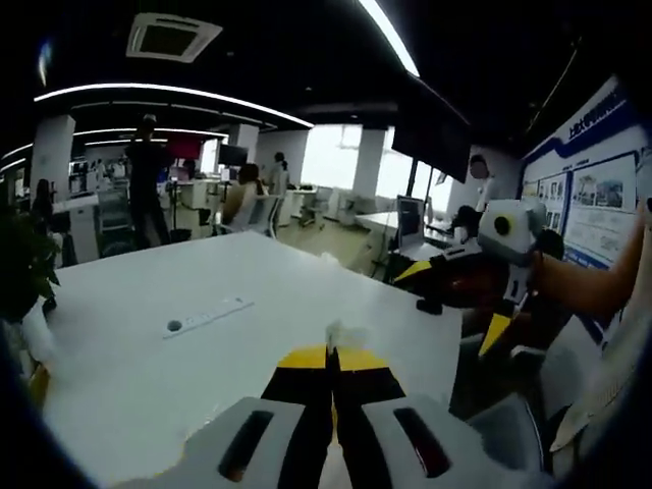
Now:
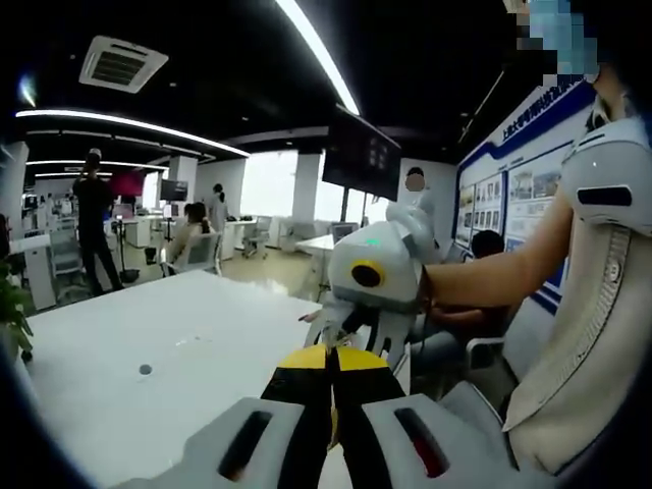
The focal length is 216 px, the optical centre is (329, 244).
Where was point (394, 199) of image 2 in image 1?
[463, 181]
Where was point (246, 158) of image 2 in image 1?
[309, 129]
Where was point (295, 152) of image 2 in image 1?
[360, 126]
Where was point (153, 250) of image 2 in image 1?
[207, 211]
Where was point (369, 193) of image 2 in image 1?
[437, 173]
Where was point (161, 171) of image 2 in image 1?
[220, 138]
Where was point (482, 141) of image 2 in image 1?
[548, 135]
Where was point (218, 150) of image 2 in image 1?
[280, 119]
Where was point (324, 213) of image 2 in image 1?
[386, 191]
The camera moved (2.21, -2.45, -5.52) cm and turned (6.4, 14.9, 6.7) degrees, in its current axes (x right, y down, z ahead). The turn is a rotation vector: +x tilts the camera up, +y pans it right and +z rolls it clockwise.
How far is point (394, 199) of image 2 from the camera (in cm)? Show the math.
Same point in image 1: (463, 181)
Lens distortion: too large to triangulate
Depth by eye ≈ 121.1 cm
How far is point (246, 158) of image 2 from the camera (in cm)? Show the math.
Same point in image 1: (309, 129)
Lens distortion: too large to triangulate
Depth by eye ≈ 554.7 cm
